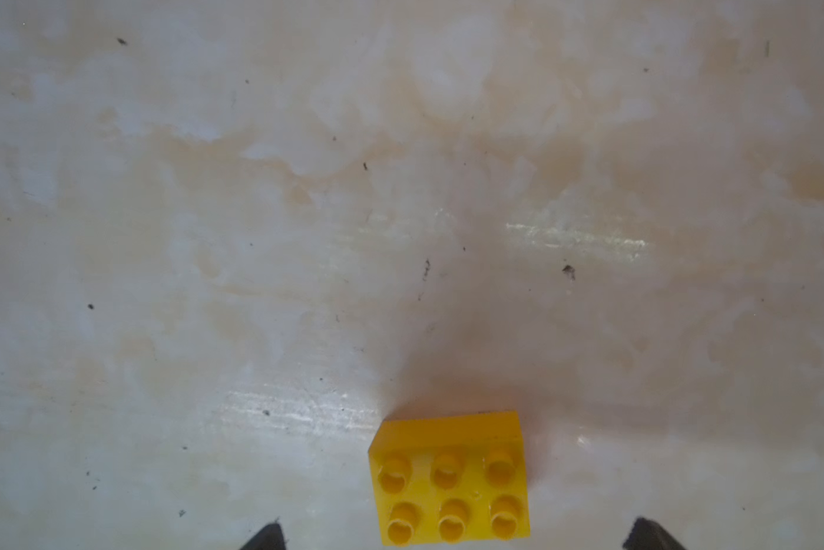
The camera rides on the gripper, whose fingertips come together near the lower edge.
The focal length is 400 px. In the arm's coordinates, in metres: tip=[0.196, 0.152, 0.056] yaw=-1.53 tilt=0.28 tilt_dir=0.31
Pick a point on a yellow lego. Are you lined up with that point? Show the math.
Yellow lego: pixel (446, 465)
Going straight down, the gripper lands at: (458, 481)
Gap right in the image ≈ -0.003 m
Gap up in the image ≈ 0.005 m
Image right, in the arm's axes = (cos(yaw), sin(yaw)) = (cos(-1.53), sin(-1.53)) = (0.041, -0.999)
Image up, in the arm's axes = (-sin(yaw), cos(yaw)) = (0.999, 0.041)
Move = gap right · image right + gap up · image up = -0.003 · (0.041, -0.999) + 0.005 · (0.999, 0.041) = (0.005, 0.003) m
Goal = tip + move = (0.196, 0.152) + (0.005, 0.003) = (0.201, 0.155) m
Distance to move = √(0.005² + 0.003²) = 0.006 m
Lined up (within 0.02 m)? 0.006 < 0.02, so yes
